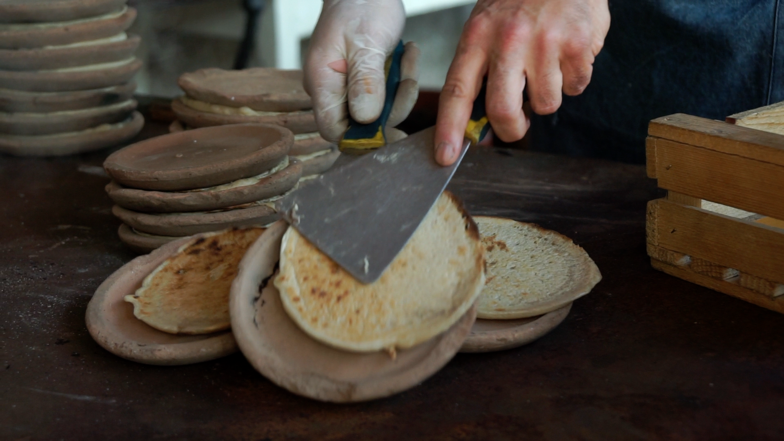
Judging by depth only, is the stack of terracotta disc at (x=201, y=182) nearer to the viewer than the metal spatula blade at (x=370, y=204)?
No
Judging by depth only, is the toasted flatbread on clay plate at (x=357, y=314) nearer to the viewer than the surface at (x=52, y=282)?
Yes
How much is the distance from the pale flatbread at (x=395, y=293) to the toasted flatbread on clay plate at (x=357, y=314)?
3.0 cm
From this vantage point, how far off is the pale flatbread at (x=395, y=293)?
72.2 cm
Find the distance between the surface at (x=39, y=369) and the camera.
75.8 cm
